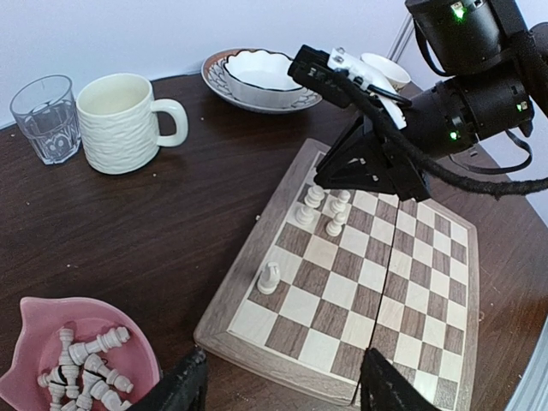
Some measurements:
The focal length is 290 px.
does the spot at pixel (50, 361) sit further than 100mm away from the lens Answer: yes
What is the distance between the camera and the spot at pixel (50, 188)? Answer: 271mm
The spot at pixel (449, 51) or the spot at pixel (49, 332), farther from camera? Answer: the spot at pixel (49, 332)
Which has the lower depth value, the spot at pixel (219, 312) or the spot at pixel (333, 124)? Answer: the spot at pixel (219, 312)
